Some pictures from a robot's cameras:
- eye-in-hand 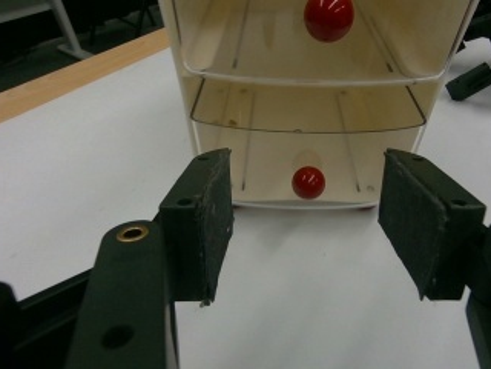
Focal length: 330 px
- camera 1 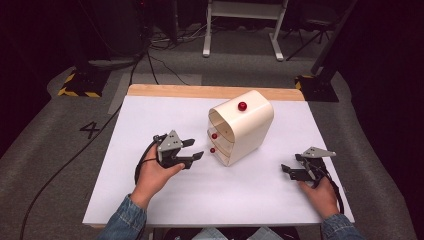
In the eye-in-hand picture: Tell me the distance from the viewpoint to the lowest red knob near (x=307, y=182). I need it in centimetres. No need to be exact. 17 cm.
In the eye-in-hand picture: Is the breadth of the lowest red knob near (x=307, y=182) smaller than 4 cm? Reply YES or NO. YES.
